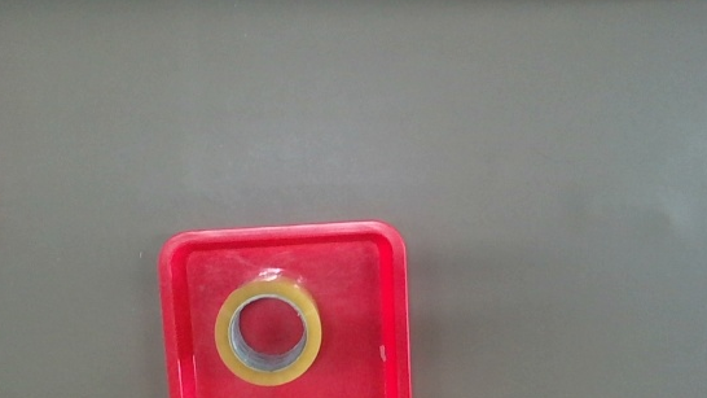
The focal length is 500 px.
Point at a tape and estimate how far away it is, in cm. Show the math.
Pixel: (260, 370)
Endpoints: (215, 338), (320, 326)
Apparent size = sqrt((320 - 215)^2 + (338 - 326)^2) = 106 px
Actual size: about 11.0 cm
Depth = focal length * actual size / apparent size = 500 * 11.0 / 106 = 51.9 cm
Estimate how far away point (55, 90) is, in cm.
55.0
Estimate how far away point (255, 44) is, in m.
0.55
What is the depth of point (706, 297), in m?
0.58
